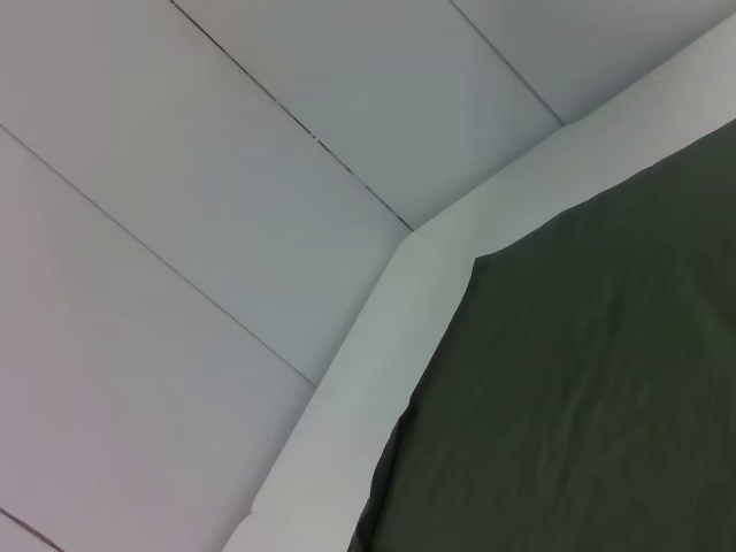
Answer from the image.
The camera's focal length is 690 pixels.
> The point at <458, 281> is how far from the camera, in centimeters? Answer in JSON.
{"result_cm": 92.0}
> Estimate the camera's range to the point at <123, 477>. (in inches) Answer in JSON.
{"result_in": 35.8}
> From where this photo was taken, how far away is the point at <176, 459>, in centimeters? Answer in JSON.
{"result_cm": 95.5}
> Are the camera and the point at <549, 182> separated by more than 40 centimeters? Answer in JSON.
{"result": true}
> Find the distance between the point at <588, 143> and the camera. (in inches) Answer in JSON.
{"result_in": 35.2}
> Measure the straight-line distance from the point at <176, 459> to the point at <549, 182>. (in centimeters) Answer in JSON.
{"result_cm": 62.2}
